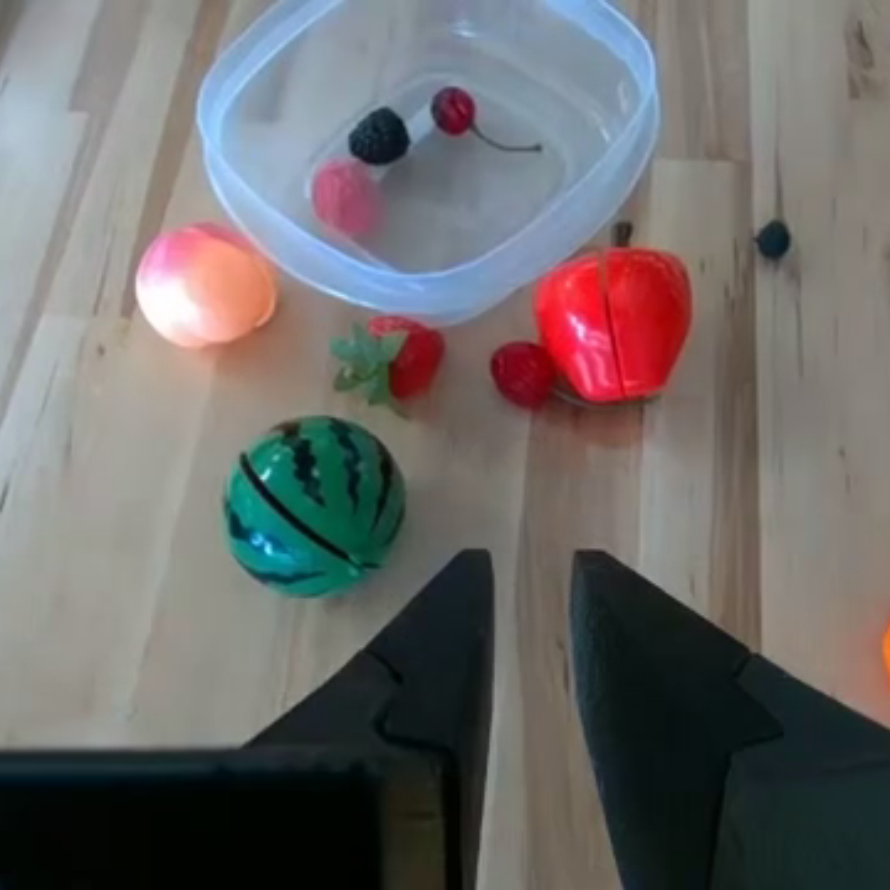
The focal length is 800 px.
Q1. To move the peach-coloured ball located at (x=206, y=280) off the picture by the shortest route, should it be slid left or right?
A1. left

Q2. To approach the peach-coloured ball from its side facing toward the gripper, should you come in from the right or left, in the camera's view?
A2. right

